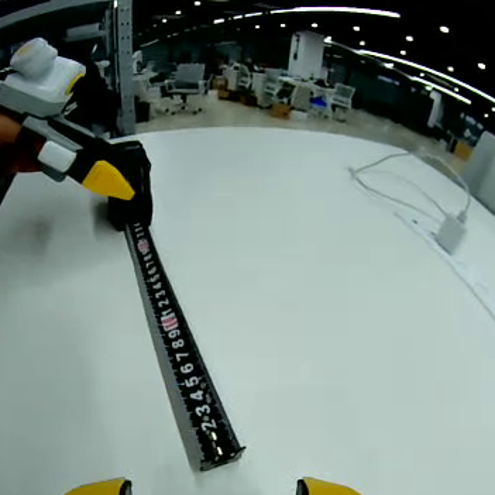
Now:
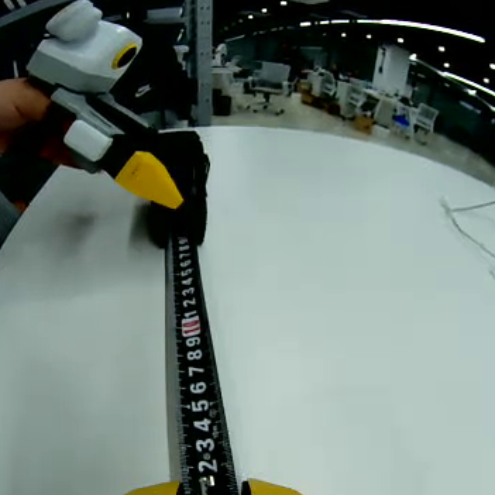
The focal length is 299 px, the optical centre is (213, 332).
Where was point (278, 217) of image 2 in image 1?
[207, 198]
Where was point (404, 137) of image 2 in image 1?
[322, 117]
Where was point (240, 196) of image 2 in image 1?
[175, 186]
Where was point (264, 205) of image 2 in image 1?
[195, 190]
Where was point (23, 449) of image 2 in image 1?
[41, 386]
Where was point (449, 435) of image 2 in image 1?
[371, 324]
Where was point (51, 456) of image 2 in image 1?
[67, 384]
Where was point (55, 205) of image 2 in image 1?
[21, 214]
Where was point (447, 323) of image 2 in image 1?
[355, 252]
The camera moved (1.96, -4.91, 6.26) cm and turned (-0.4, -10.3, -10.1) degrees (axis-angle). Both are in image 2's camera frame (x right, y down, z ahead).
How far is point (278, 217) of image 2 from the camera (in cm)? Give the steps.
In image 1: (207, 198)
Lens distortion: too large to triangulate
Depth ≈ 26.7 cm
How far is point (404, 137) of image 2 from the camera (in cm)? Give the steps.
In image 1: (322, 117)
Lens distortion: too large to triangulate
Depth ≈ 266.8 cm
